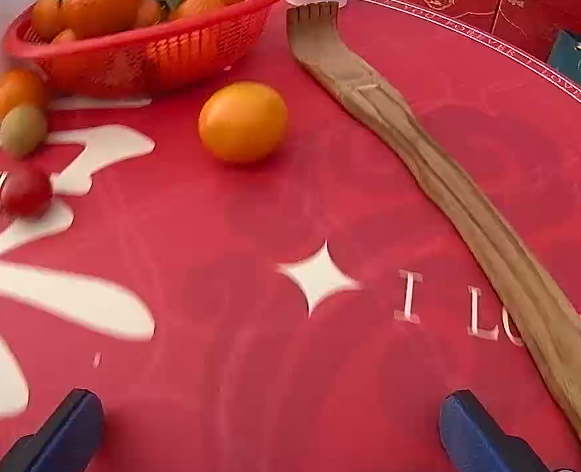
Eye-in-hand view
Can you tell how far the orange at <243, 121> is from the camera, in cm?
15.0 cm
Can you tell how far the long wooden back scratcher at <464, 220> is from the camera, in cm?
14.8 cm
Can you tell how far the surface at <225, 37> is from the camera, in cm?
18.1 cm
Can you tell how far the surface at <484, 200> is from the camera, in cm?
15.3 cm
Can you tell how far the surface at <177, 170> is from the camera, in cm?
16.8 cm
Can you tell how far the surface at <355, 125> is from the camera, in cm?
19.2 cm
